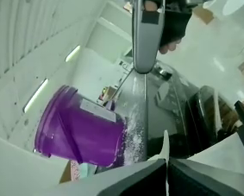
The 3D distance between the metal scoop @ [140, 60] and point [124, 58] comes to 616.8 centimetres.
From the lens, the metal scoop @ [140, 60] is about 15.9 centimetres away.
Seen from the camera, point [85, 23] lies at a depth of 477.7 centimetres.
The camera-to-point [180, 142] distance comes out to 21.4 centimetres.
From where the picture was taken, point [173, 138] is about 21.4 centimetres away.
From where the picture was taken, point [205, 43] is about 181.1 centimetres away.
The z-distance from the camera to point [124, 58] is 605.6 centimetres.
